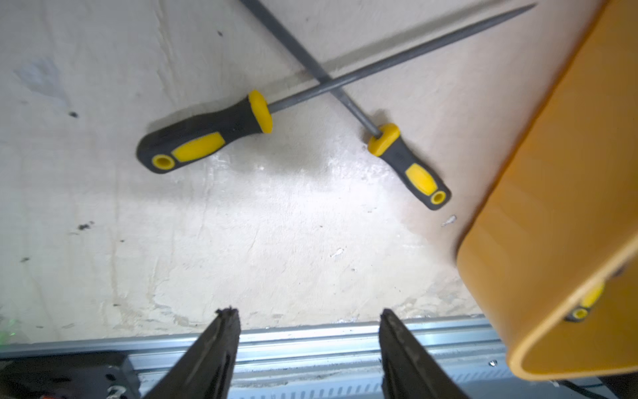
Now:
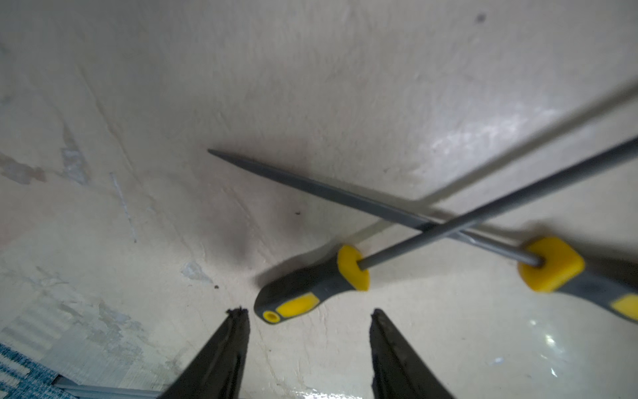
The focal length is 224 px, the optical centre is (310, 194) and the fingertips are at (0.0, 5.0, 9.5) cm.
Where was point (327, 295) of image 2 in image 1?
[233, 137]
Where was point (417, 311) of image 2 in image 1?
[295, 190]
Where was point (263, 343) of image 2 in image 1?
[116, 228]
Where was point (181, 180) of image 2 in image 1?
out of view
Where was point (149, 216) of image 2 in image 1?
out of view
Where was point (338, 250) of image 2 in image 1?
[248, 94]
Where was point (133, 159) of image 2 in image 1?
out of view
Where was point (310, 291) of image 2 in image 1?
[216, 130]
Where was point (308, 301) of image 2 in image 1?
[213, 142]
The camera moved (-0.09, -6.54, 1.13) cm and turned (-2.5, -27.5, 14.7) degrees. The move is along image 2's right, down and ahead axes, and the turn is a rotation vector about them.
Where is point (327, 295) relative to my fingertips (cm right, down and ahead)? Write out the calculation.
In image 1: (233, 137)
Lens distortion: small
Corrected for the turn = (233, 137) rotated by (2.5, 27.5, -14.7) degrees = (330, 137)
Shift in y = 137 - 295 = -158 px
Pixels from centre = 137 - 194 = -57 px
Depth = (focal length * move down - pixels from centre * move ahead) / shift = (224 * (-6.54) - (-57) * 1.13) / (-158) = (-1464.96 - (-64.41)) / (-158) = -1400.55 / (-158) = 8.9 cm
Right of the camera ≈ 0.7 cm
Down from the camera ≈ 3.8 cm
From the fingertips = (right, down, depth) - fingertips = (0.7, 3.8, 8.9) - (0.0, 5.0, 9.5) = (0.7, -1.2, -0.6) cm
If I closed now, would that point be between the fingertips? maybe
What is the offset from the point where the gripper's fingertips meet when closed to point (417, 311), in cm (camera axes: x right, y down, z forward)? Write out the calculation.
In image 1: (295, 190)
Lens distortion: small
Corrected for the turn = (295, 190) rotated by (2.5, 27.5, -14.7) degrees = (405, 169)
Shift in y = 169 - 311 = -142 px
Pixels from centre = 169 - 194 = -25 px
Depth = (focal length * move down - pixels from centre * move ahead) / shift = (224 * (-6.54) - (-25) * 1.13) / (-142) = (-1464.96 - (-28.25)) / (-142) = -1436.71 / (-142) = 10.1 cm
Right of the camera ≈ 4.8 cm
Down from the camera ≈ 5.0 cm
From the fingertips = (right, down, depth) - fingertips = (4.8, 5.0, 10.1) - (0.0, 5.0, 9.5) = (4.8, 0.0, 0.6) cm
If I closed now, would that point be between the fingertips? maybe
